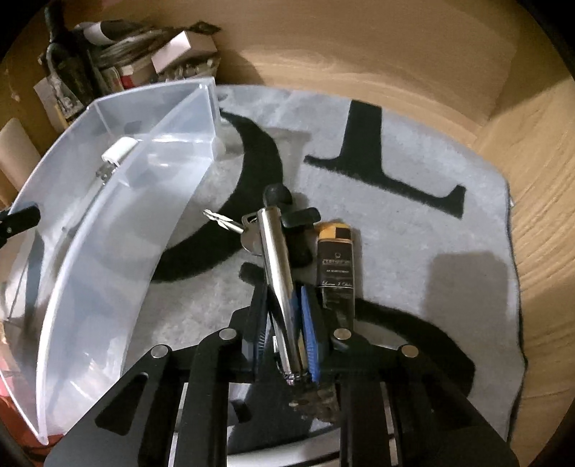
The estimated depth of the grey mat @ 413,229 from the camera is 15.3 centimeters.
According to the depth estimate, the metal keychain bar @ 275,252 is 11.7 centimeters from the camera.
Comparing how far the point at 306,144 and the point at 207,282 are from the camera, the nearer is the point at 207,282.
